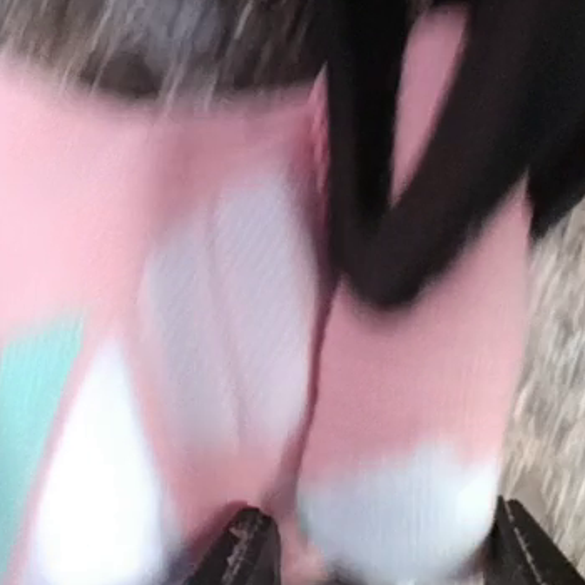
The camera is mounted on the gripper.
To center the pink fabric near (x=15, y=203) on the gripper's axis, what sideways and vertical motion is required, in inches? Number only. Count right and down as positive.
[-2.4, -2.2]
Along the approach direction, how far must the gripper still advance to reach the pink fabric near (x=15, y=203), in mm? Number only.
15
